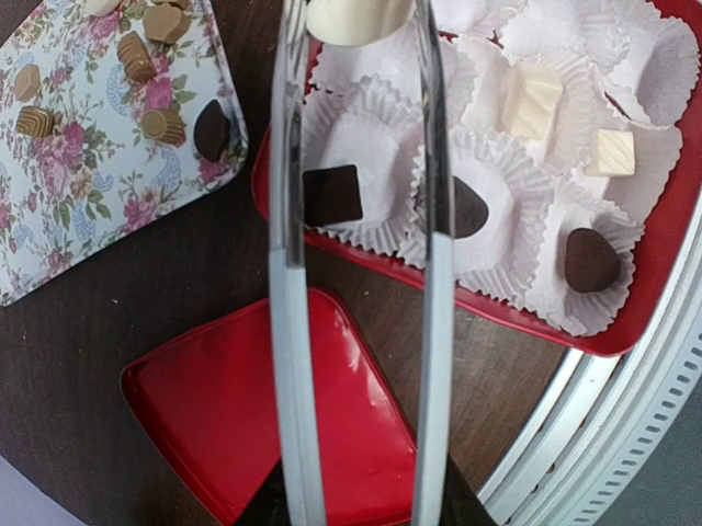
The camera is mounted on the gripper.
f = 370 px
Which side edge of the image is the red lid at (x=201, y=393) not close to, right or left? right
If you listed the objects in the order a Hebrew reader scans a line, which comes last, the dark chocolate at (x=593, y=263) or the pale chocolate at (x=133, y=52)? the pale chocolate
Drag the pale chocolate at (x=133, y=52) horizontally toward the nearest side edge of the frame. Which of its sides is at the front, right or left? left
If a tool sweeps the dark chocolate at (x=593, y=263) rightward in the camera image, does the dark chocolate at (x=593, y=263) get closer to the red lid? no
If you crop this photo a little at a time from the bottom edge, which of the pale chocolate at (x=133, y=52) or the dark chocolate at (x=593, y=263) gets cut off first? the dark chocolate
